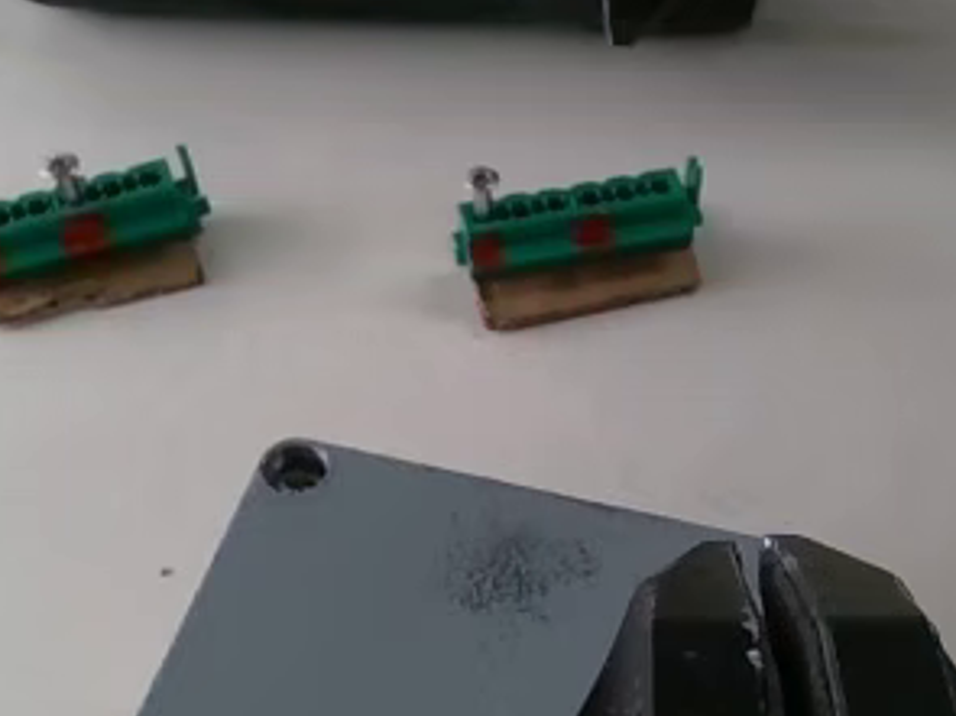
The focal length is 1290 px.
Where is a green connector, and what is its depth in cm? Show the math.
Location: (646, 212)
Opposite edges: (460, 224), (699, 213)
Apparent span = sqrt((699 - 460)**2 + (224 - 213)**2) = 239 px
Real span ~ 4.6 cm
Depth = focal length * real span / apparent span = 1290 * 4.6 / 239 = 24.8 cm
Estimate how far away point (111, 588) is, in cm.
21.2
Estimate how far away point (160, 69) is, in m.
0.287
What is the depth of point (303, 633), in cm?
14.5
